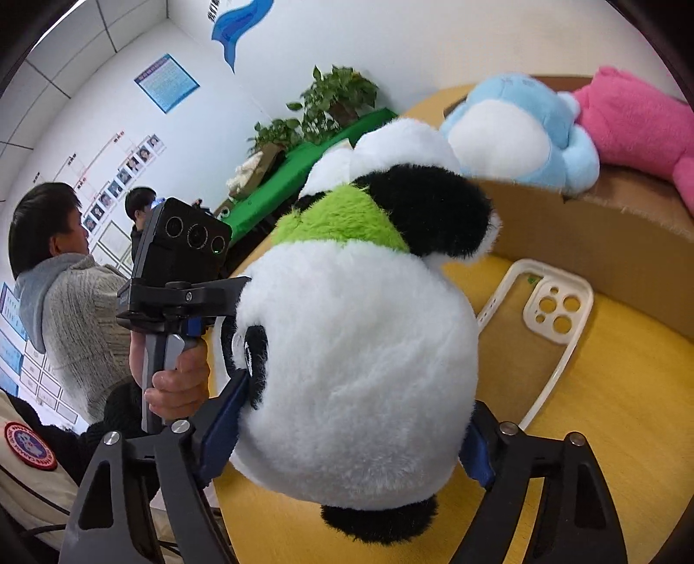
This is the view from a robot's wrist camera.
Say the depth of the cream phone case at (551,317). That's 141 mm.
What's the distance from my viewpoint to the spot at (292,97)? Looks like 1396 mm.
Looking at this photo, is the spot at (278,499) farther from the camera than the spot at (538,193)? Yes.
Seen from the camera, which is farther off, the spot at (439,91) or the spot at (548,229)? The spot at (439,91) is the more distant one.
What's the camera depth reading for the spot at (396,411)? 71 mm, roughly.
Please verify whether the lens is less than 130 mm from the spot at (293,460). Yes.
I'm wondering how far the spot at (278,499) is from the cream phone case at (551,317). Roughly 254 mm in a straight line.
